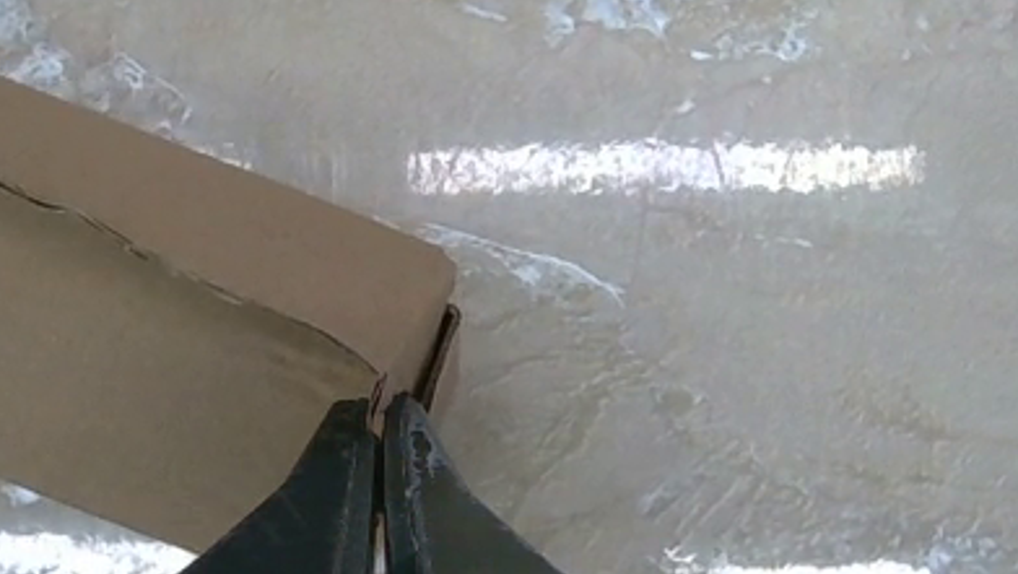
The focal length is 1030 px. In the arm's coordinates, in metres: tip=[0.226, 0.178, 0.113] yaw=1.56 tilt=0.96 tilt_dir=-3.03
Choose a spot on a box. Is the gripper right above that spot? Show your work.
Box: at (53, 328)
Where the gripper would land: (455, 408)
Error right in the image: about -0.053 m
Error up in the image: about 0.014 m
Image right, in the arm's axes = (cos(yaw), sin(yaw)) = (cos(1.56), sin(1.56)) = (0.011, 1.000)
Image up, in the arm's axes = (-sin(yaw), cos(yaw)) = (-1.000, 0.011)
Move = error right * image right + error up * image up = -0.053 * (0.011, 1.000) + 0.014 * (-1.000, 0.011) = (-0.015, -0.053) m
New position = tip + move = (0.226, 0.178) + (-0.015, -0.053) = (0.211, 0.125) m
Length of the move = sqrt((-0.015)^2 + (-0.053)^2) = 0.055 m
Lined up (within 0.02 m)? 0.055 >= 0.02, so no
